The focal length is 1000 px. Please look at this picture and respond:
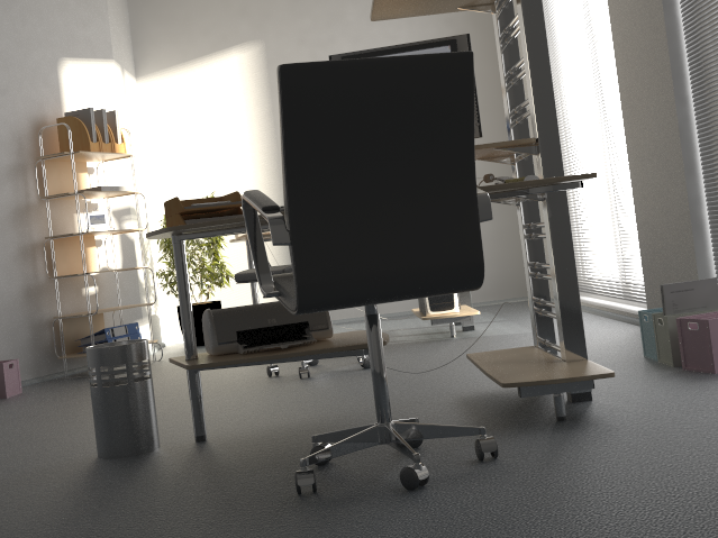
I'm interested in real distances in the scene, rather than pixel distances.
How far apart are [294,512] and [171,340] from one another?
5.73 meters

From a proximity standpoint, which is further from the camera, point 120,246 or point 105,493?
point 120,246

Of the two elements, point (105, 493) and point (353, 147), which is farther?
point (105, 493)

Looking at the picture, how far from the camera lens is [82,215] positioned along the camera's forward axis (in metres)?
6.66

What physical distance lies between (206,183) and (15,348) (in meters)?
2.38

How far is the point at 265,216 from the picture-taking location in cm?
243

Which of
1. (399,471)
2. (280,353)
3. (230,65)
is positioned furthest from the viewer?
(230,65)

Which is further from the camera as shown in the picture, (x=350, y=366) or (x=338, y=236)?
(x=350, y=366)

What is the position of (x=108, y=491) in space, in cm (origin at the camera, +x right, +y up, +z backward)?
(-70, -62, -284)

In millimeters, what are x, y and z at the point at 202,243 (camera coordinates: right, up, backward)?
(-1183, 197, -7542)

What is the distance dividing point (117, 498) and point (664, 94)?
10.0ft

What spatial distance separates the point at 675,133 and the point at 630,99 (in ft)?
2.05

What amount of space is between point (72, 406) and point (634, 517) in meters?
3.41

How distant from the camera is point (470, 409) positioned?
3440 mm

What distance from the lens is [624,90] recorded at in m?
5.09

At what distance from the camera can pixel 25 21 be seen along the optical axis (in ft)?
20.8

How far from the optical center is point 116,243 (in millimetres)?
6950

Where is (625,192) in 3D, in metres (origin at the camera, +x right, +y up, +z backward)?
(1.59, 0.46, -5.94)

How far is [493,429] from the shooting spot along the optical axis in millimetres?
3050

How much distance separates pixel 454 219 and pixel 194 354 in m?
1.31

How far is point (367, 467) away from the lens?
2.74m

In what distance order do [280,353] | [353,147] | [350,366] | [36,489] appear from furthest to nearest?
[350,366]
[280,353]
[36,489]
[353,147]

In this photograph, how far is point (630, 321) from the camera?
17.9 ft
